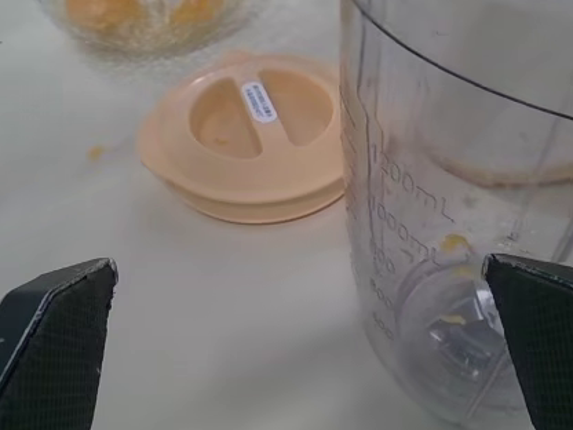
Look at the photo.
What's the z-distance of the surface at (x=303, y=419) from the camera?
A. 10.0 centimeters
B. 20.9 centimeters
B

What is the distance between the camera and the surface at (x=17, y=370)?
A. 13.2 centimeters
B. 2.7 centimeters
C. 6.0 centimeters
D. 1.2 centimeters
C

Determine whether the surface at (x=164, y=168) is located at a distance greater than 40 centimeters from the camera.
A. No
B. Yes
A

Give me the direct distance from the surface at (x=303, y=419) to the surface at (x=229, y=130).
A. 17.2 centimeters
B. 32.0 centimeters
A

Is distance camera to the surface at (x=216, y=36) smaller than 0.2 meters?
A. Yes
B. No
B

